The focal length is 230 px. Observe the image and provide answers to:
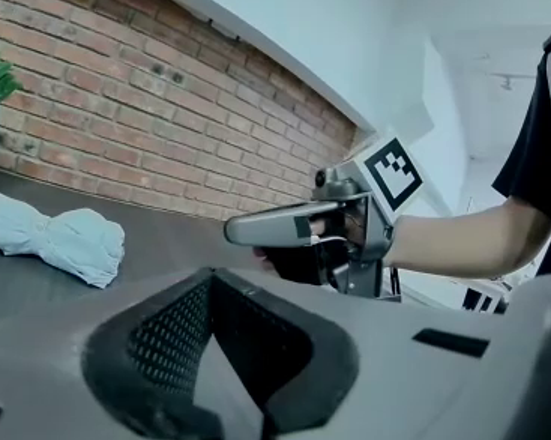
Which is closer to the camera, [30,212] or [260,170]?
[30,212]

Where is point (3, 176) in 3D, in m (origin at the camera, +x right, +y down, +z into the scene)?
(-0.701, -0.065, 0.324)

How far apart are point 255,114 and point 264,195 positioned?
14.22 inches

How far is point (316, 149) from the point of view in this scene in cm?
114.1

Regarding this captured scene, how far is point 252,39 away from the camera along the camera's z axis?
2.025 feet

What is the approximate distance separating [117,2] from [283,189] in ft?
3.26

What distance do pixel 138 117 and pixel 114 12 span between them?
34.5 cm

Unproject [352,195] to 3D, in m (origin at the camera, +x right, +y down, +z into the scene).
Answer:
(0.067, -0.019, 0.203)

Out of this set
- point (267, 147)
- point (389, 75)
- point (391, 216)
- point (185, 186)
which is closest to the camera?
point (391, 216)

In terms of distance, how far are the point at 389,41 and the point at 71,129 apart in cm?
169.4

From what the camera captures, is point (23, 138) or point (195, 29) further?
point (195, 29)

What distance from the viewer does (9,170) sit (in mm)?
351

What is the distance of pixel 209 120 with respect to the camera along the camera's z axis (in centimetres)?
71.2

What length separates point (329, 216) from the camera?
0.680 feet

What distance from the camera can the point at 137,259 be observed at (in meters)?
0.41

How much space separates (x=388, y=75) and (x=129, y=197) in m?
1.48

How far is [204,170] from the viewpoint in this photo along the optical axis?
77.8 cm

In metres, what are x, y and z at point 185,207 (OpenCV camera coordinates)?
(-0.324, -0.035, 0.784)

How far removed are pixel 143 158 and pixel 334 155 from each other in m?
1.01

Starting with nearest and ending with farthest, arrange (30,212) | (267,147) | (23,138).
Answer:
(30,212) → (23,138) → (267,147)

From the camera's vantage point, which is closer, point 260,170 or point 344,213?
point 344,213

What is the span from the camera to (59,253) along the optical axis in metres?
0.24

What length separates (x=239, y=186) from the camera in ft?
2.99
